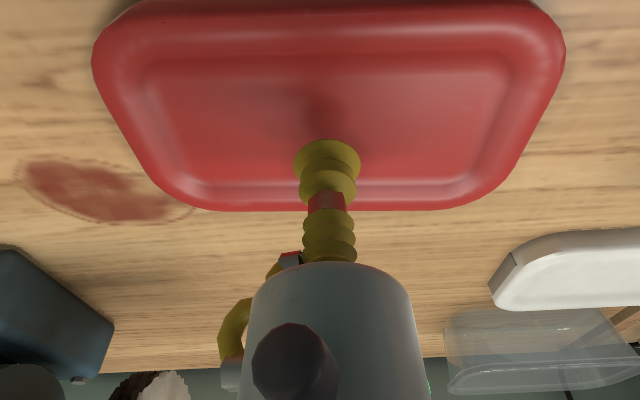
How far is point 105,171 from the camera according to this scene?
17.6 centimetres

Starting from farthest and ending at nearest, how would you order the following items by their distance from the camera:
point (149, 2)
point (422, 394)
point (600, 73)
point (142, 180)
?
point (142, 180)
point (600, 73)
point (149, 2)
point (422, 394)

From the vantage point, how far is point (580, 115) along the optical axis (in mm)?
160

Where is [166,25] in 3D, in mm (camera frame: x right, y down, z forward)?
(-48, -55, 106)

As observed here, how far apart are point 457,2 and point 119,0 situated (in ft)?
0.371

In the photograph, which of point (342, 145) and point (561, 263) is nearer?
point (342, 145)

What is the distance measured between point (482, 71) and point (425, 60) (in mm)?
21

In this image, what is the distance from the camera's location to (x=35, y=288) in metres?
0.233

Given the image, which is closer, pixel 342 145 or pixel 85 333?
pixel 342 145

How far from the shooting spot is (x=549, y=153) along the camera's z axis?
17.8cm

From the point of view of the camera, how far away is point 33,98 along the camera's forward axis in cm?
14.4

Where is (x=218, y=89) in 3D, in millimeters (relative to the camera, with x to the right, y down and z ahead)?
(-38, -42, 127)

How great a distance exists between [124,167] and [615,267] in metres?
0.335

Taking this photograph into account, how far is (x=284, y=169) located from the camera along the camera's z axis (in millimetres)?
157

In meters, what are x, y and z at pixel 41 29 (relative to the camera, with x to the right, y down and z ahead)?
(-0.102, -0.063, 0.123)

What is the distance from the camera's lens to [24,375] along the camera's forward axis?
0.726 feet

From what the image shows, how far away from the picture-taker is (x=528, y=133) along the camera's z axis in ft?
0.437

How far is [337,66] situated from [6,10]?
0.118 m

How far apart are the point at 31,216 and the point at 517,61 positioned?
262 mm

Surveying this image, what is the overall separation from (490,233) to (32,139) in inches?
10.63

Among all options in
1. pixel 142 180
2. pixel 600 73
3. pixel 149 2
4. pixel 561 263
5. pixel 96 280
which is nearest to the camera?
pixel 149 2

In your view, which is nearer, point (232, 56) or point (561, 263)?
point (232, 56)

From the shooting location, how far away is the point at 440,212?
0.212m
